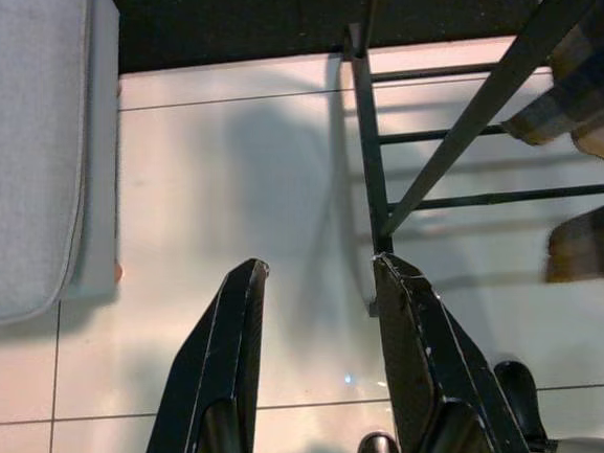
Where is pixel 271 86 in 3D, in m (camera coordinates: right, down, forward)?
(-0.054, -0.252, 0.772)

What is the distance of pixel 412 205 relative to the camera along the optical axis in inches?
18.86

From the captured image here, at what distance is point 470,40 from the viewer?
0.798m

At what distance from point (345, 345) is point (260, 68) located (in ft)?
1.668

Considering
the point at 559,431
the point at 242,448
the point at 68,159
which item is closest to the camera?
the point at 242,448

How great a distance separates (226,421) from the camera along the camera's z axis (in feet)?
0.225

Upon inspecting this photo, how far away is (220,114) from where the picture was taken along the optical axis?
0.760 metres

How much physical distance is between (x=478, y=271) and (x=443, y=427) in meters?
0.642

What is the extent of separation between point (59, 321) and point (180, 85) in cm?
44.9

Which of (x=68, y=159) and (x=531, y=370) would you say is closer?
(x=68, y=159)

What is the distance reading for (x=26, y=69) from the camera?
42.3 cm

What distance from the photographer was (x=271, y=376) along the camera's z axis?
64.7 centimetres

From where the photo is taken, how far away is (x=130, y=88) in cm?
77.4

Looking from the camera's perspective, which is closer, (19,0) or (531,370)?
(19,0)

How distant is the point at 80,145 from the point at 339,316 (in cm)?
42.9

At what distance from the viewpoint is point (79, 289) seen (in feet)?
1.386

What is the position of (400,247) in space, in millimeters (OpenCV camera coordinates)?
(156, 34, 681)

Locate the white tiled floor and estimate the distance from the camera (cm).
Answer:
[221, 180], 72.6 cm
